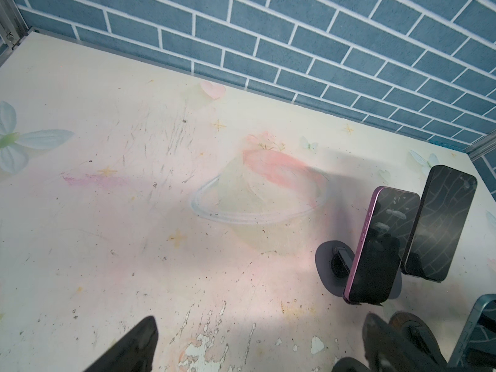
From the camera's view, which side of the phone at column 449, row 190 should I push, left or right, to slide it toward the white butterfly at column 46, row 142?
right
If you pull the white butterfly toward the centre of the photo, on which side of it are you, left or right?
right
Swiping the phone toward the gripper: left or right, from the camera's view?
left
